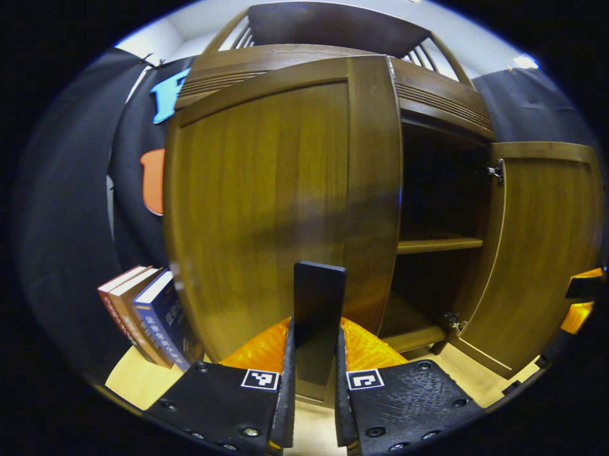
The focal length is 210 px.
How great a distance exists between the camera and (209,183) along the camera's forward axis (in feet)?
0.581

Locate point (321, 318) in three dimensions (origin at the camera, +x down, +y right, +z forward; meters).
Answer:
(0.059, 0.009, 0.106)

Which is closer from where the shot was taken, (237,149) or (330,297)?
(330,297)

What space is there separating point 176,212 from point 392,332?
0.510m

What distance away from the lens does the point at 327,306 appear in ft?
0.340

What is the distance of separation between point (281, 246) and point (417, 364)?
133 millimetres

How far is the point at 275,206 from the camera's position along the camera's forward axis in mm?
158

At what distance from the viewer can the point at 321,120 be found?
0.125 m

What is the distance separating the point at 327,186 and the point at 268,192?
1.95 inches

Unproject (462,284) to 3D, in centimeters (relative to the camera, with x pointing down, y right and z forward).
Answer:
(13.7, 33.7, 32.2)

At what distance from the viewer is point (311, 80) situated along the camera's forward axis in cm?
11.6

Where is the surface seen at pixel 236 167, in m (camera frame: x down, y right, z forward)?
(-0.060, -0.059, 0.163)

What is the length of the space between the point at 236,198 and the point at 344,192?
9.4cm

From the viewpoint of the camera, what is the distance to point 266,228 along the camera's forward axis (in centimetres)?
16.4

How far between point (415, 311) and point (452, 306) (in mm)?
144

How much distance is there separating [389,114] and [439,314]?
20.68 inches

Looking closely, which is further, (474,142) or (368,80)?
(474,142)

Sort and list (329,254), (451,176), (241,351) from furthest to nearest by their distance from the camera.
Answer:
1. (451,176)
2. (329,254)
3. (241,351)

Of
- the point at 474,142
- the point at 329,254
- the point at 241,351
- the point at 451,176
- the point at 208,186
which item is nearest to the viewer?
the point at 241,351

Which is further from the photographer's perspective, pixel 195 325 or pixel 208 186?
pixel 195 325

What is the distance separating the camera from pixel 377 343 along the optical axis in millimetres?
89

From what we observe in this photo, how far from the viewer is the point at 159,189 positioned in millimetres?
559

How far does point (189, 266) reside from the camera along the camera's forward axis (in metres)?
0.213
